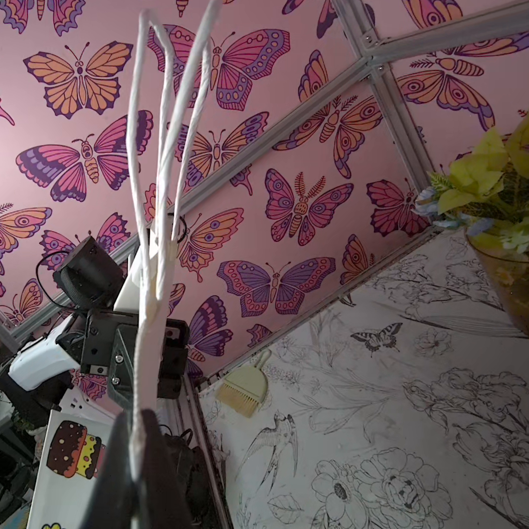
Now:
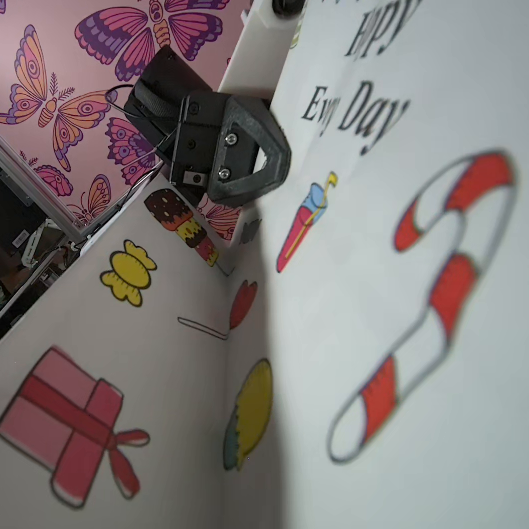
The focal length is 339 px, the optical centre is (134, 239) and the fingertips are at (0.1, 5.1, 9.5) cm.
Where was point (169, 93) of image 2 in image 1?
[89, 277]
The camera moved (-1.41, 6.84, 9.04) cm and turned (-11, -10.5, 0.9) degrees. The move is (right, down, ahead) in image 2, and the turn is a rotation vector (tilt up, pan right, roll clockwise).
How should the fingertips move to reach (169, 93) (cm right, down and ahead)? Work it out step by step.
Same point in image 1: (89, 277)
Lens distortion: small, but non-square pixels can throw off triangulation
Depth: about 28.9 cm
Right of the camera: about 3.0 cm
Down from the camera: about -11.6 cm
Offset = (right, down, depth) - fingertips = (3.0, -11.6, 28.9) - (0.1, 5.1, 9.5) = (2.9, -16.7, 19.4) cm
Would closing now pinch that exact spot? no
